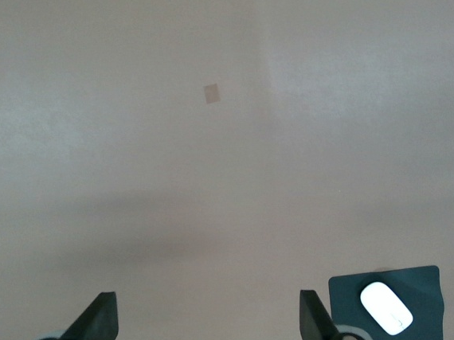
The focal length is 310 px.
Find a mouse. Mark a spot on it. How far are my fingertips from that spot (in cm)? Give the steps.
Where the fingertips would meet: at (210, 296), depth ≈ 16.4 cm
Mouse: at (381, 303), depth ≈ 55.8 cm
Ahead = object depth − fingertip depth = 55.8 − 16.4 = 39.4 cm
Right of the fingertips ≈ 28.8 cm
Down from the fingertips ≈ 16.3 cm
Straight-line distance = √(ahead² + right² + down²) = √(39.4² + 28.8² + 16.3²) = 51.5 cm
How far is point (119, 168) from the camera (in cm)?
54.6
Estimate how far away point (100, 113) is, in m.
0.533
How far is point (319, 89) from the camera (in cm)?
52.4
